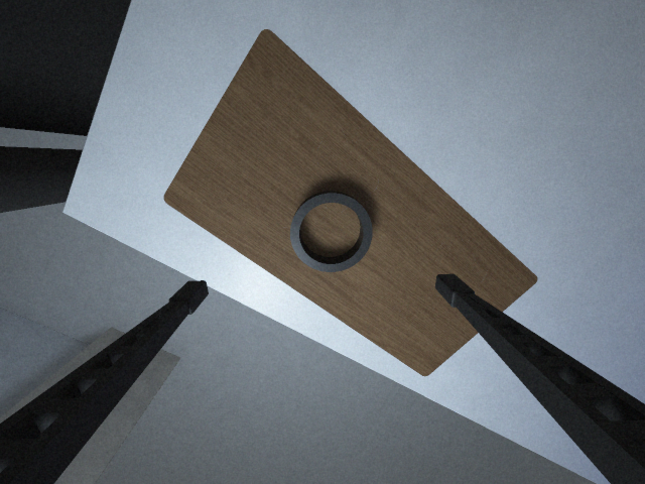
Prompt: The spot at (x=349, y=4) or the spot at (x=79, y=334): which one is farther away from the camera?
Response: My answer is the spot at (x=79, y=334).

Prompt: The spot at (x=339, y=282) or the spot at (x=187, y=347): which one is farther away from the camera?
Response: My answer is the spot at (x=187, y=347).

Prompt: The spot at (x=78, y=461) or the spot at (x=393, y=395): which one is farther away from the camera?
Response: My answer is the spot at (x=393, y=395).

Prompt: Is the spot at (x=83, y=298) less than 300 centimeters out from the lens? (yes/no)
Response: yes

